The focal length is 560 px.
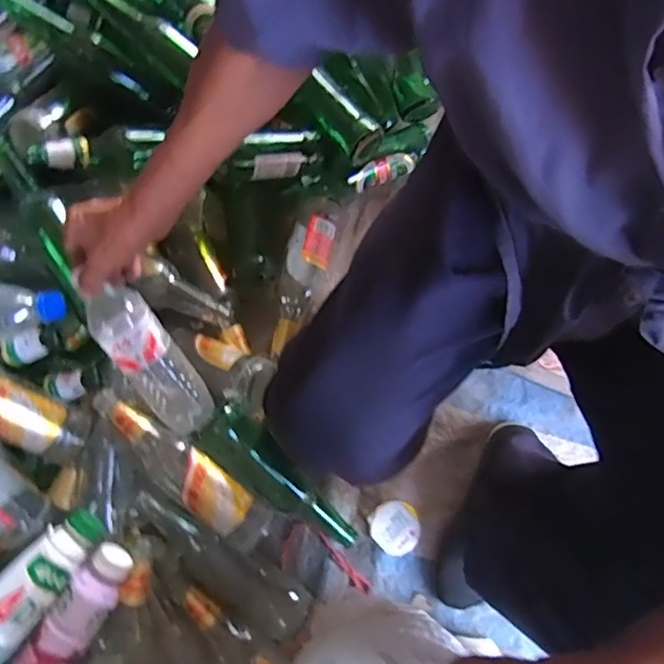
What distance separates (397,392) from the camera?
36.2cm

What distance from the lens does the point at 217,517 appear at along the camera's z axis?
26.34 inches

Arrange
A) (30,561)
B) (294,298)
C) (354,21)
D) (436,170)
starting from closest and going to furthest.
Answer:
(354,21)
(436,170)
(30,561)
(294,298)

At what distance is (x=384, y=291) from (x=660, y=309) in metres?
0.219

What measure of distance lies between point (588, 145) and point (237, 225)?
0.626 meters

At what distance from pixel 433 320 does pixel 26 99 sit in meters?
0.672

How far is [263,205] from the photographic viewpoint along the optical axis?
2.824ft

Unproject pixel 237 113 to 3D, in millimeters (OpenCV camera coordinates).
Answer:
(-78, -182, 466)

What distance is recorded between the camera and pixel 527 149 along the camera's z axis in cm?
31.5

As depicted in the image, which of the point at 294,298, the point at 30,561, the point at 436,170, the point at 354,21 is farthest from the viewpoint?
the point at 294,298

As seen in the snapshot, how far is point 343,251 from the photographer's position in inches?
34.17

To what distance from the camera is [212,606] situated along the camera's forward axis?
0.694 metres

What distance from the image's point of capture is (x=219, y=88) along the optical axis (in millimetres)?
443

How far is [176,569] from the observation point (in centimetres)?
72.4

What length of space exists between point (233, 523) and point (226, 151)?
426 mm

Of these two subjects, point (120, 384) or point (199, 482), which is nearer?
point (199, 482)

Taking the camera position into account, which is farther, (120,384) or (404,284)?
(120,384)

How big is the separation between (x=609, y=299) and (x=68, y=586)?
0.612 meters

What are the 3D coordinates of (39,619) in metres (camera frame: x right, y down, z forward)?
(-0.313, 0.308, 0.601)

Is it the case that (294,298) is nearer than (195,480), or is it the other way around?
(195,480)

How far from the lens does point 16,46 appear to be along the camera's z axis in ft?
2.467

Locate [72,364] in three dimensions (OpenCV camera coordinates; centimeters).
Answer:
(-35.7, 4.4, 77.0)

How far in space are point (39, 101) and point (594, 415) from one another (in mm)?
746
